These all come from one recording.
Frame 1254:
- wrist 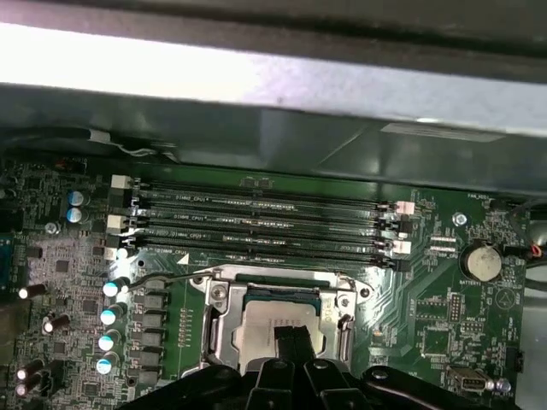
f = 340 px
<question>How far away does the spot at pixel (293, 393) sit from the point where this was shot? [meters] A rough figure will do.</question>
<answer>0.09 meters</answer>
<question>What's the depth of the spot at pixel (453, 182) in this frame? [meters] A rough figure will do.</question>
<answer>0.18 meters</answer>
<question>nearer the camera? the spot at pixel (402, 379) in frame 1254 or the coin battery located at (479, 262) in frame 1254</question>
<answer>the spot at pixel (402, 379) in frame 1254</answer>
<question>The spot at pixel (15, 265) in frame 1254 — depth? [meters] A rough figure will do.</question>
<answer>0.18 meters</answer>
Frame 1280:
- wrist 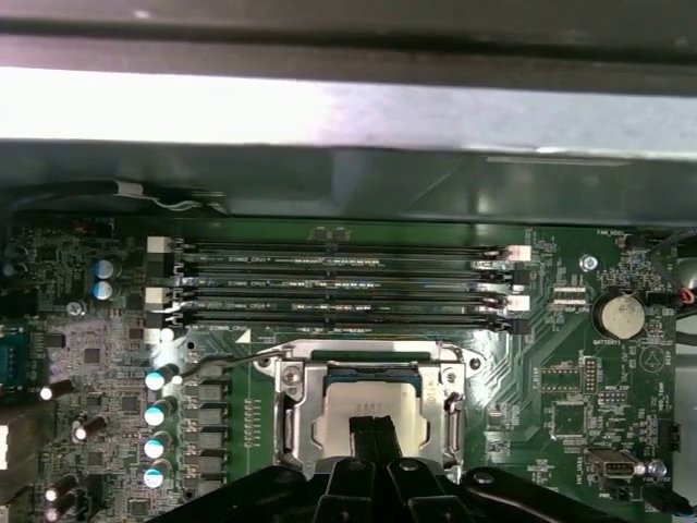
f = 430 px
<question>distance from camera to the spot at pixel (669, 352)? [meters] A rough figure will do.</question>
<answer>0.20 meters</answer>
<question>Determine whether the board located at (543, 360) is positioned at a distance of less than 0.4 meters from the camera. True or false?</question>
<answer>true</answer>
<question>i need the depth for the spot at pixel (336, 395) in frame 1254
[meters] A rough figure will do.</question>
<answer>0.09 meters</answer>
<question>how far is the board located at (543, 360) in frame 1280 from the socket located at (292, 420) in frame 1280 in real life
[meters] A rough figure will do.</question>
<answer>0.12 meters</answer>
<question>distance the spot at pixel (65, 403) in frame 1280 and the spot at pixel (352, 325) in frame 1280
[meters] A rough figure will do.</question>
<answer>0.13 meters</answer>
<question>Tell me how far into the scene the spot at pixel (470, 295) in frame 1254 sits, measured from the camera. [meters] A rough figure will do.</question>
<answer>0.20 meters</answer>
